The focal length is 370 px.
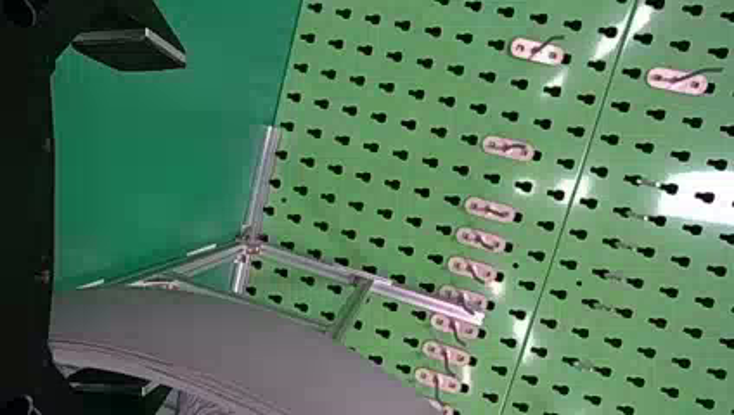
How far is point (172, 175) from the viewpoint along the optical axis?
425 mm

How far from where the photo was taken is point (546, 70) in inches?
21.92

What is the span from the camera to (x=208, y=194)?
20.00 inches

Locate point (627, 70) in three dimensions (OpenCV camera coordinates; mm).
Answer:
(383, -206, 542)

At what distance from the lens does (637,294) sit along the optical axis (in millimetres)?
562

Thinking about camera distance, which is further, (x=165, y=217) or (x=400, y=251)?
(x=400, y=251)

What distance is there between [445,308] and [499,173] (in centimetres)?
22.8

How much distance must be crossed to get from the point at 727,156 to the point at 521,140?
28.1cm

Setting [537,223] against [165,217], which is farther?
[537,223]

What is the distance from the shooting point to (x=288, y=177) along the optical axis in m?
0.64

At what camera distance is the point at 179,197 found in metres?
0.45

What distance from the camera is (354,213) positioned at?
0.62 meters

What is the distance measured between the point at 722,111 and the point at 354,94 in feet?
1.75

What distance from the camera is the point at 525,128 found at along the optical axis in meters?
0.57

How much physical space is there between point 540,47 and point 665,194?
284mm

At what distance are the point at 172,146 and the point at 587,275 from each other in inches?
23.77

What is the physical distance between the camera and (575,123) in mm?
557

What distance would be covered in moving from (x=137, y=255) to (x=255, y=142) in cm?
25.8

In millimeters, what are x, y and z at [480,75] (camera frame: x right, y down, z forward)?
(177, -210, 577)

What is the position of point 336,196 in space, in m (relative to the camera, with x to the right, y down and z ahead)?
(-0.049, -0.023, 0.624)
